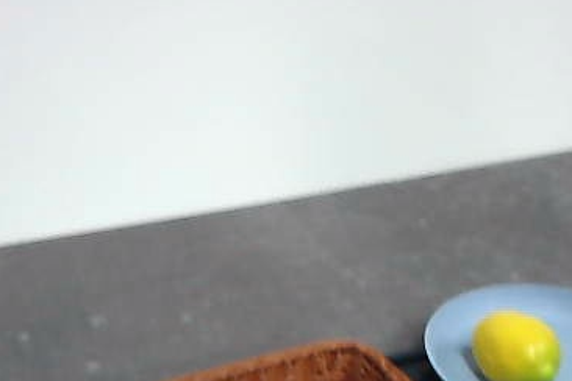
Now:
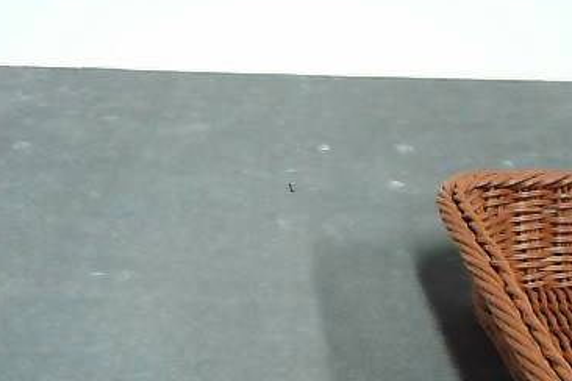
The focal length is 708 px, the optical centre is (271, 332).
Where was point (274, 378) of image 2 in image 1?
out of view
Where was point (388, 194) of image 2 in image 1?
[86, 380]
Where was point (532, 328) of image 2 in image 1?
out of view
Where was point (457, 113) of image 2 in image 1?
[140, 267]
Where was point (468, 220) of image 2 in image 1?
out of view
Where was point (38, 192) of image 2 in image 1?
out of view
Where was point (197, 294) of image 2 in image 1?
out of view
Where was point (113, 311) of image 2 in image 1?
out of view
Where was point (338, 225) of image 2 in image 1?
out of view
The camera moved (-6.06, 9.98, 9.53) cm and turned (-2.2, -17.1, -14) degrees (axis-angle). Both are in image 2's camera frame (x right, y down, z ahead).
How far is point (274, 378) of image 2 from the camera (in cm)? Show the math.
Same point in image 1: out of view, so can't triangulate
Depth by eye ≈ 33.3 cm
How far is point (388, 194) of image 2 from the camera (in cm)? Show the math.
Same point in image 1: (86, 380)
Lens distortion: small
Corrected for the turn = (86, 380) rotated by (2.2, 17.1, 14) degrees = (297, 332)
Disparity in y = 332 − 194 = 138 px
Pixels from centre = 332 − 332 = 0 px
Depth = (focal length × move down − pixels from centre × move ahead) / disparity = (708 × 9.98 − 0 × 9.53) / 138 = (7065.84 − 0) / 138 = 7065.84 / 138 = 51.2 cm
